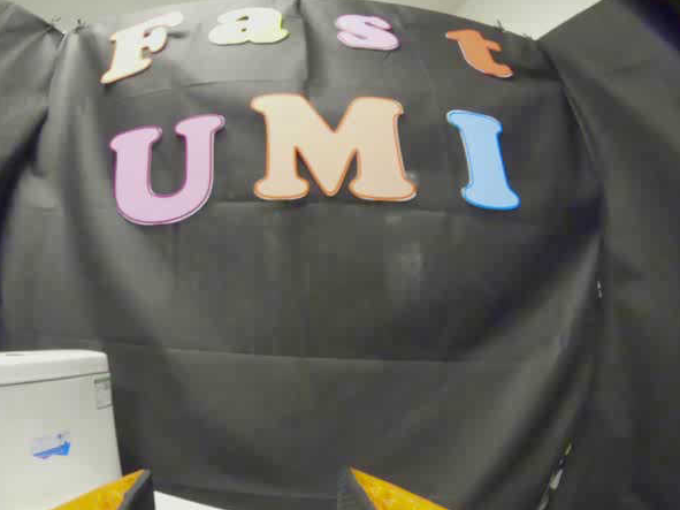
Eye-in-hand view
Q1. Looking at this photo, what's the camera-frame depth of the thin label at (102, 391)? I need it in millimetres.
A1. 530 millimetres

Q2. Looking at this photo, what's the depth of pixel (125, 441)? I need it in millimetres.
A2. 657 millimetres

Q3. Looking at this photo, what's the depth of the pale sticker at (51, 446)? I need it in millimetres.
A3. 385 millimetres

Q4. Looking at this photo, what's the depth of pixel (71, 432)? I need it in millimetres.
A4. 434 millimetres

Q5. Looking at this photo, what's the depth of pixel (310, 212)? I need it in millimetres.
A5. 816 millimetres

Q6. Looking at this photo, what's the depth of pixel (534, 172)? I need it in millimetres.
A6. 905 millimetres

